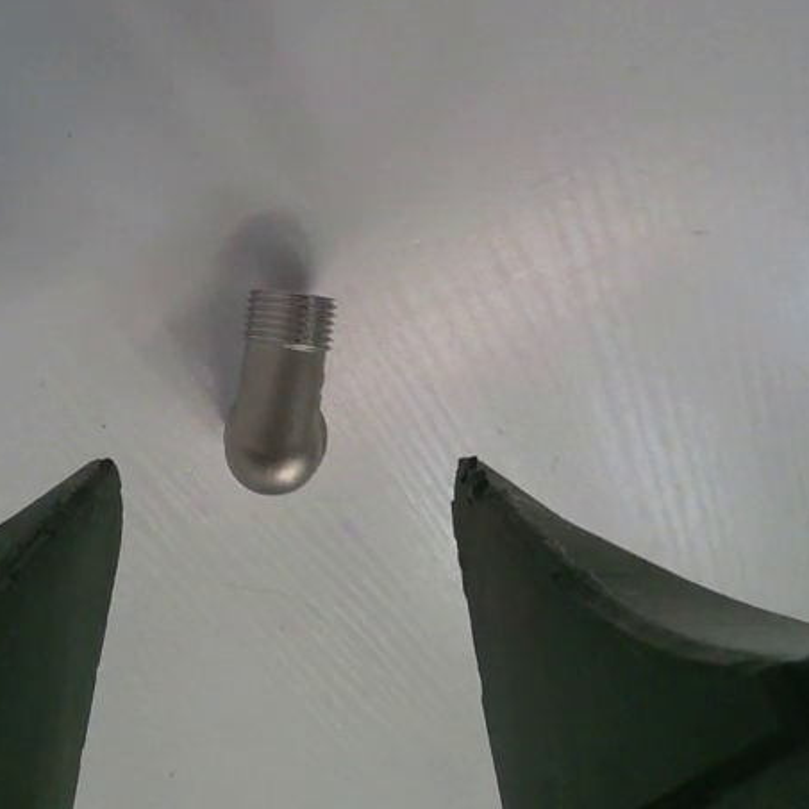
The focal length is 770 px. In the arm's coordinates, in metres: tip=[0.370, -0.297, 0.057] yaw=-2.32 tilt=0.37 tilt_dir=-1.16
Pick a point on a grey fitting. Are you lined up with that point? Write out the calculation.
Grey fitting: pixel (277, 429)
Going straight down, the gripper lands at: (273, 414)
Gap right in the picture ≈ 0.001 m
Gap up in the picture ≈ -0.002 m
Picture right, in the arm's axes = (cos(yaw), sin(yaw)) = (cos(-2.32), sin(-2.32)) = (-0.681, -0.732)
Picture up, in the arm's axes = (-sin(yaw), cos(yaw)) = (0.732, -0.681)
Move = gap right × picture right + gap up × picture up = 0.001 × (-0.681, -0.732) + (-0.002) × (0.732, -0.681) = (-0.002, 0.001) m
Target = tip + move = (0.370, -0.297) + (-0.002, 0.001) = (0.368, -0.296) m
Length of the move = √((-0.002)² + 0.001²) = 0.002 m
Lined up (within 0.02 m)? 0.002 < 0.02, so yes
